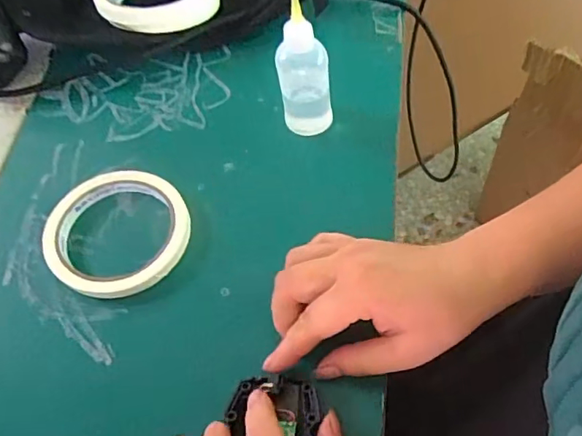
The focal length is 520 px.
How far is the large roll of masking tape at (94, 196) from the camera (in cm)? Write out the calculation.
Opposite edges: (41, 236), (191, 236)
True size ~ 10.4 cm
Size in pixels = 191 - 41 = 150 px
Distance from the camera = focal length * true size / size in pixels = 520 * 10.4 / 150 = 36.1 cm
